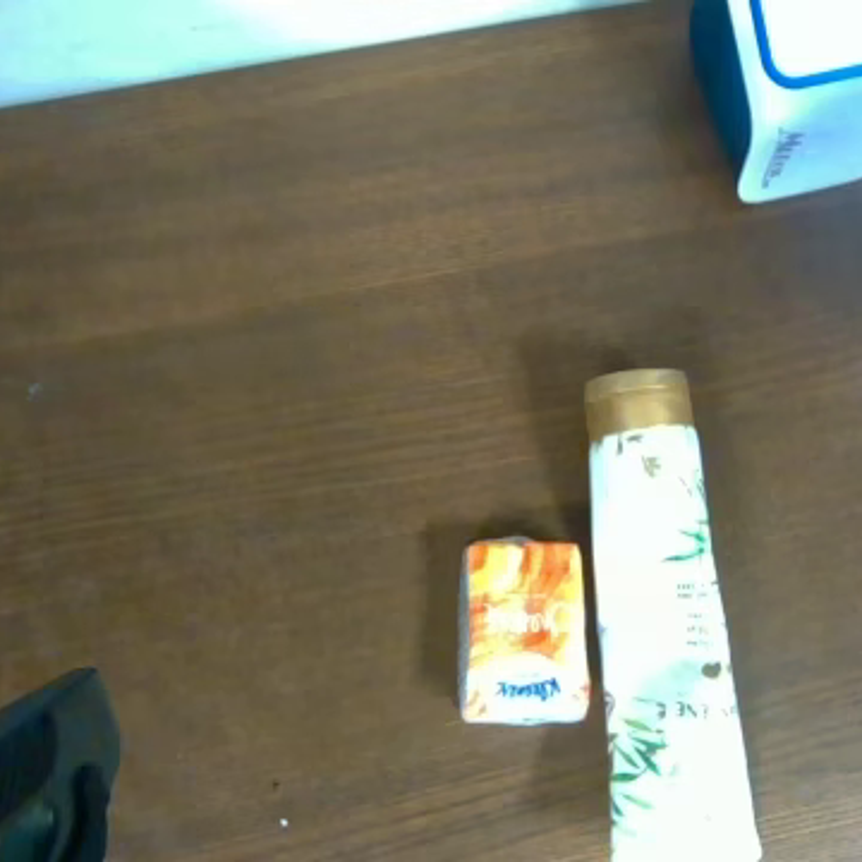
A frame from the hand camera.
[request] From the camera's view, which way should the tube be slid if it is meant to get closer to the small orange packet located at x=527, y=686 sideways: right or left?
[reply] left
[request] If the wrist camera were rolled a full turn about its viewing axis before the shot, which side of the tube would the small orange packet located at x=527, y=686 appear on, right or left?
[reply] left
